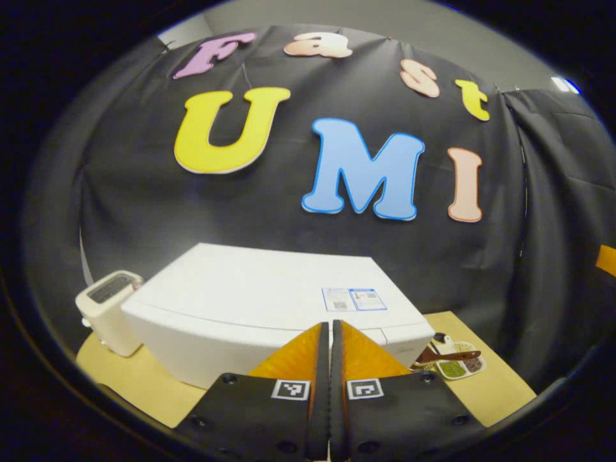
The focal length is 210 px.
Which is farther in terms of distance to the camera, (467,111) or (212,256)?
(467,111)

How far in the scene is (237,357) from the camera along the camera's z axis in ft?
0.610

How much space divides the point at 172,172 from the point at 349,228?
21.33 inches

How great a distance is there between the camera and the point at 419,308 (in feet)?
1.964

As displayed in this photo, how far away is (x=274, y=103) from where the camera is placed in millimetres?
477

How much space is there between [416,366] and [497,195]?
0.744 metres

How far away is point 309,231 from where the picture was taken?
561 millimetres

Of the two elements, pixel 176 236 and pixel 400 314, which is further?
pixel 176 236

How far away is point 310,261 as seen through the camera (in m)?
0.402

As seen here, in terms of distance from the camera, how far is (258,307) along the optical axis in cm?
24.3

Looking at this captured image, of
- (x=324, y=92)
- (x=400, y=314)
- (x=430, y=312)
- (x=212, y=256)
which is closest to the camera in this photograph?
(x=400, y=314)

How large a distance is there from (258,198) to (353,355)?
0.496 metres

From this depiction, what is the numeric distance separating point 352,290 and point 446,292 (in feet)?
1.721

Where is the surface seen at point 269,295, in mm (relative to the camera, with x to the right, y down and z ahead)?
(-56, 102, 272)

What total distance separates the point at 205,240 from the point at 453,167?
81.8 centimetres

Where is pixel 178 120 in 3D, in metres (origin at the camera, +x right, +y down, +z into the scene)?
(-0.407, -0.379, 0.446)

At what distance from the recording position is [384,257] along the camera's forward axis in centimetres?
57.9

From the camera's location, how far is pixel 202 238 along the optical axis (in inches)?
20.56

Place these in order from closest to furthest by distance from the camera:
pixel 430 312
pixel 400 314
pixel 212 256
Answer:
1. pixel 400 314
2. pixel 212 256
3. pixel 430 312

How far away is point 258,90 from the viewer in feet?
1.520

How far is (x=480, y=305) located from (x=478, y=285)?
11.0 centimetres

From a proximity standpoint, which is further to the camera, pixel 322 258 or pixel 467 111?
pixel 467 111

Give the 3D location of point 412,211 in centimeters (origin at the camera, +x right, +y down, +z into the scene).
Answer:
(31.0, -6.9, 55.5)
